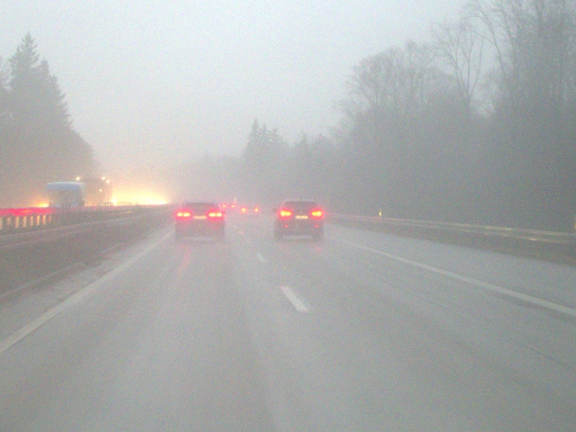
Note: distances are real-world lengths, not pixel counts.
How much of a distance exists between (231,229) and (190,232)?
1.50 meters

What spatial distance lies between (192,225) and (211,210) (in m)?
0.90

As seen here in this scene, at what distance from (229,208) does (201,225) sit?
1.19m

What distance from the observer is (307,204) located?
195ft

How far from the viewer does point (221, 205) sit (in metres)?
55.4

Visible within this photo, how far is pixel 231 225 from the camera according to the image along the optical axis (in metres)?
55.5

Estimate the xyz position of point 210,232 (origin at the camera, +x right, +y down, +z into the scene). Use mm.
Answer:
(-2852, 606, 55455)

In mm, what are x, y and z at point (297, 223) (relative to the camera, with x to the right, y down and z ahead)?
(379, 294, 59485)

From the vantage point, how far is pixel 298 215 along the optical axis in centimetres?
5965

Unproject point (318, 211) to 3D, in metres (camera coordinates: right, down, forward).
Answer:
(1.18, -0.19, 59.48)

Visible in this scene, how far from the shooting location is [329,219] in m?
59.6

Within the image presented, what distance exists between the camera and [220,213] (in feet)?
183

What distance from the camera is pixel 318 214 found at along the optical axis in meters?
59.6

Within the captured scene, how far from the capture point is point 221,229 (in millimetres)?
55730

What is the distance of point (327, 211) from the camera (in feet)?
196
